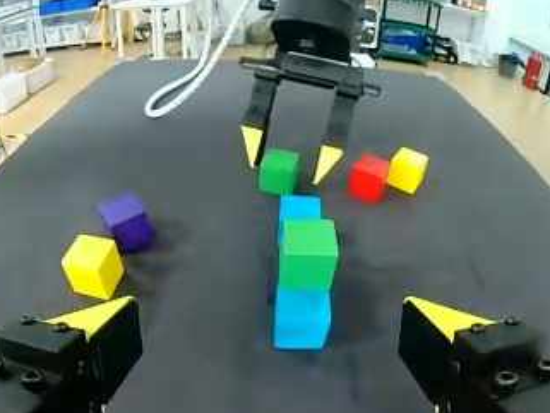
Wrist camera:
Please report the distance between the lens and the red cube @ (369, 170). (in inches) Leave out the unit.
13

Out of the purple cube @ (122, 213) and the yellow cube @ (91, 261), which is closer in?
yellow cube

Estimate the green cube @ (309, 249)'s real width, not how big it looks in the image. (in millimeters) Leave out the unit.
31

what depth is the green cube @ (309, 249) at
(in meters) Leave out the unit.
0.19

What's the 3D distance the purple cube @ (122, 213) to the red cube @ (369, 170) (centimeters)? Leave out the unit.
21

